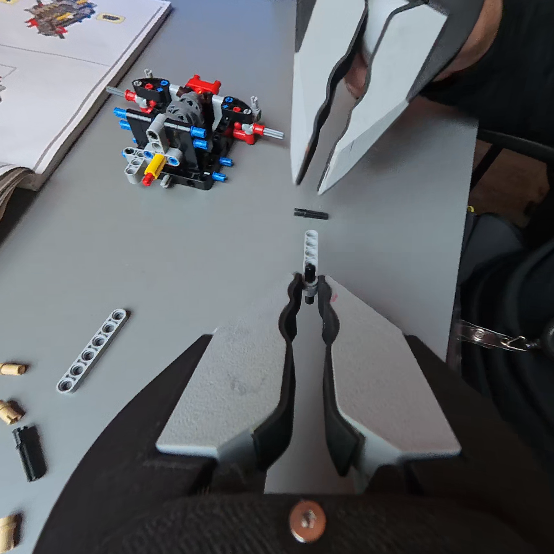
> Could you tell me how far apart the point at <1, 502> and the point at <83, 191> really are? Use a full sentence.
Going straight from the point at <1, 502> to the point at <83, 191> covers 0.175 m.
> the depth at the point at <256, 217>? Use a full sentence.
The distance from the camera to the point at <256, 217> is 0.221 m.
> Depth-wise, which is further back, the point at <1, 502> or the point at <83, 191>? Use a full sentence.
Comparing the point at <1, 502> with the point at <83, 191>, the object at greater depth is the point at <83, 191>.
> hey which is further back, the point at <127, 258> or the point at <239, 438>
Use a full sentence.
Between the point at <127, 258> and the point at <239, 438>, the object deeper in the scene is the point at <127, 258>.
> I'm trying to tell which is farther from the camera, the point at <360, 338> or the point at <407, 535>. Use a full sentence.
Checking the point at <360, 338> against the point at <407, 535>, the farther from the camera turns out to be the point at <360, 338>.
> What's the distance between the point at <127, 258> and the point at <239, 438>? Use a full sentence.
The Euclidean distance from the point at <127, 258> to the point at <239, 438> measures 0.163 m.
